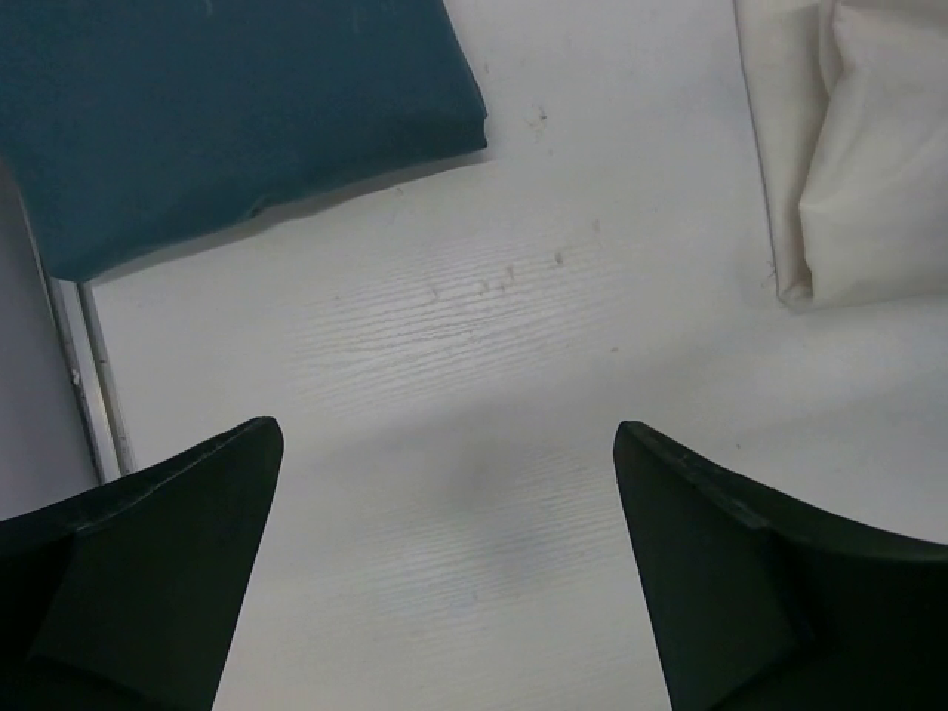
Which way to the cloth near (x=166, y=119) from the tool tip, left or right? Tell me briefly.
=> Easy: left.
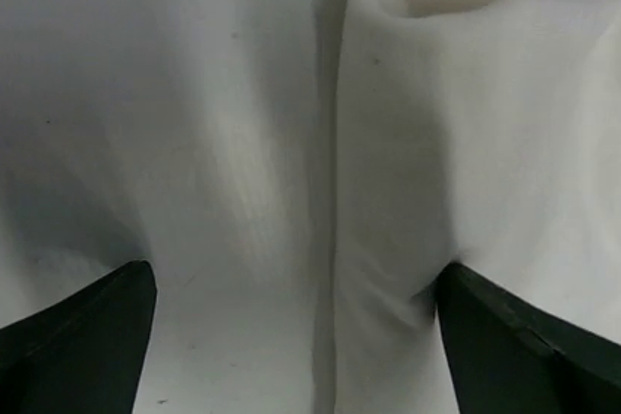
Which way to the cloth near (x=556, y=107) from the tool tip, left or right? Tell me briefly.
=> Easy: right.
